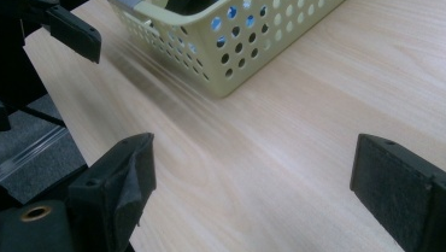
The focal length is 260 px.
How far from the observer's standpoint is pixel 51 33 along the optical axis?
194 mm

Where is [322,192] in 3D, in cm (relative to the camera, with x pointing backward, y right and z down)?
(-16.5, 6.3, 4.2)

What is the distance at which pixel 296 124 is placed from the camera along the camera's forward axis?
19.9 cm

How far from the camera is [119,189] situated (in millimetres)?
70

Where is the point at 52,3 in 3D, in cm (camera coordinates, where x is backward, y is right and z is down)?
(-18.2, -11.7, -8.4)

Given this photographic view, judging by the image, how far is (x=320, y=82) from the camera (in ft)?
0.716

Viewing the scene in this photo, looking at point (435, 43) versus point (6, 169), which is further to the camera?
point (6, 169)

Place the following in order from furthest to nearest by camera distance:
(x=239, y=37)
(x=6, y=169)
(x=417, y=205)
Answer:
(x=6, y=169)
(x=239, y=37)
(x=417, y=205)

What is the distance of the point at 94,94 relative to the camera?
0.285 m

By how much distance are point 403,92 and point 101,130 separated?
0.844 feet

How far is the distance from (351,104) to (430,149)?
2.29 inches

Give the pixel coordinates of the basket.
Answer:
(245, 39)

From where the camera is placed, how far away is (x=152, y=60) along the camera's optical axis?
0.295m

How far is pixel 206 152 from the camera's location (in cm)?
20.5

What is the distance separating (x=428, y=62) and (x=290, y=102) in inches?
4.48

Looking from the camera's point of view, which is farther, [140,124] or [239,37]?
[140,124]

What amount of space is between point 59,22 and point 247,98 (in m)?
0.150

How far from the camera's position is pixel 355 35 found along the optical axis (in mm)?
241
